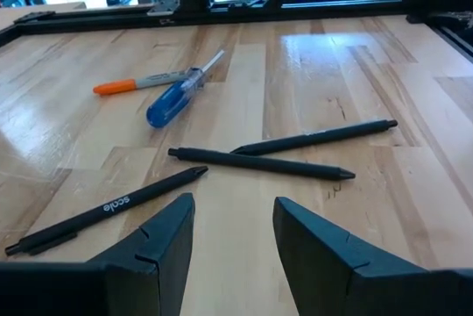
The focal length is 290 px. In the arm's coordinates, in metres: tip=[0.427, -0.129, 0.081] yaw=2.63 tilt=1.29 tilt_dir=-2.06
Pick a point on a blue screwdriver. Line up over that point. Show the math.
Blue screwdriver: at (175, 88)
Where the gripper would land: (237, 303)
Error right in the image ≈ -0.047 m
Error up in the image ≈ 0.205 m
Image right, in the arm's axes = (cos(yaw), sin(yaw)) = (cos(2.63), sin(2.63)) = (-0.872, 0.490)
Image up, in the arm's axes = (-sin(yaw), cos(yaw)) = (-0.490, -0.872)
Move = error right × image right + error up × image up = -0.047 × (-0.872, 0.490) + 0.205 × (-0.490, -0.872) = (-0.059, -0.202) m
Target = tip + move = (0.427, -0.129) + (-0.059, -0.202) = (0.368, -0.331) m
Distance to move = √((-0.059)² + (-0.202)²) = 0.210 m
Lined up before moving (within 0.02 m)? 0.210 ≥ 0.02, so no
